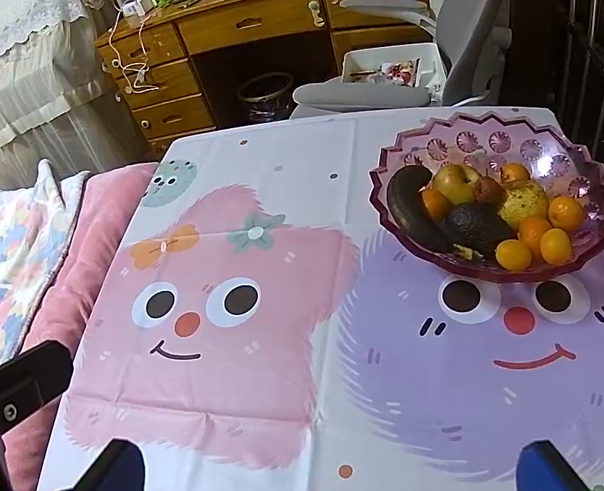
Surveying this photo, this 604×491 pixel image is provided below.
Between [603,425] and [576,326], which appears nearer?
[603,425]

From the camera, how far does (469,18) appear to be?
0.727m

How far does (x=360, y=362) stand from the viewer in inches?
16.44

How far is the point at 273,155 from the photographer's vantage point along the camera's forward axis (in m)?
0.682

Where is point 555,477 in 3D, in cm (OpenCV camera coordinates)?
(6.1, 5.4, 8.3)

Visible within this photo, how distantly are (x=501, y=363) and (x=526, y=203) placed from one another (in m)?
0.172

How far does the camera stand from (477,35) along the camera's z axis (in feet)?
2.098

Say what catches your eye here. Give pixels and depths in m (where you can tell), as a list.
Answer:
- avocado (476, 227): 0.418 m
- pear (456, 182): 0.460 m
- pink glass fruit bowl (474, 142)
- yellow fruit (525, 200): 0.427 m
- dark banana (409, 203): 0.431 m

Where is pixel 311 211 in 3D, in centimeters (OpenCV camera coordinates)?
(1.1, -4.4, 57.6)

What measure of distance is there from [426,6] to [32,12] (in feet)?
4.696

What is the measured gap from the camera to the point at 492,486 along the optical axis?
30.6 centimetres

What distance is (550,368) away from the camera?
36.0cm

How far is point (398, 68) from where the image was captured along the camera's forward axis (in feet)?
3.544

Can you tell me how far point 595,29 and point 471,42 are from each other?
0.875 ft

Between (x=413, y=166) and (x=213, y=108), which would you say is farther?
(x=213, y=108)

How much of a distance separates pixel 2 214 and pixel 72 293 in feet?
1.810

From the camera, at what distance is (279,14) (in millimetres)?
1269

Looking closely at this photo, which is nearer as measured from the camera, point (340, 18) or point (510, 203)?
point (510, 203)
